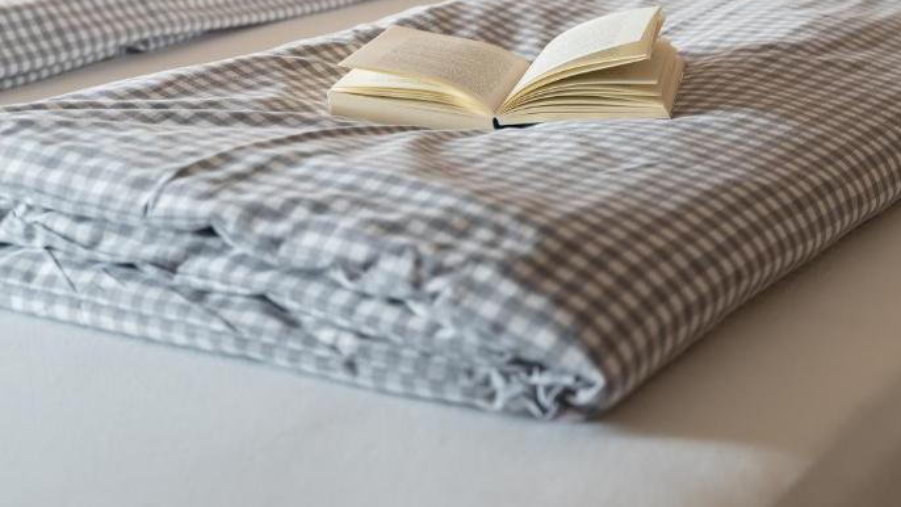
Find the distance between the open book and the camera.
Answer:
155cm
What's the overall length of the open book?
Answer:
22cm
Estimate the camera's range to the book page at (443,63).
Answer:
153cm
